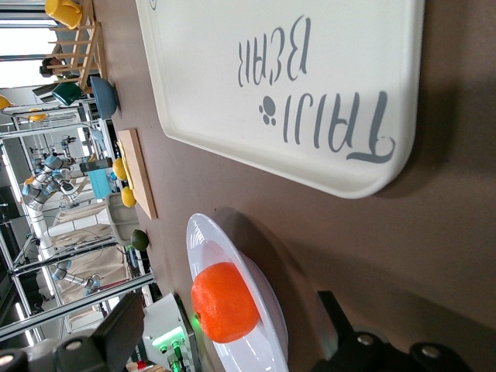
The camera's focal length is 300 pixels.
<question>Relative to the hand, does the plate near column 260, row 350 fall on the left or right?</question>
<answer>Right.</answer>
<question>How far away is the orange from the hand's fingertips in centimetres?</question>
<answer>10.8 cm.</answer>
<question>The plate near column 260, row 350: still ahead of the fingertips after they advance 26 cm in the direction they face? Answer yes or no.</question>
<answer>No.</answer>
<question>Using the camera on the wrist, should the hand be nudged up or down to point right at the plate near column 260, row 350?</question>
<answer>Down.</answer>
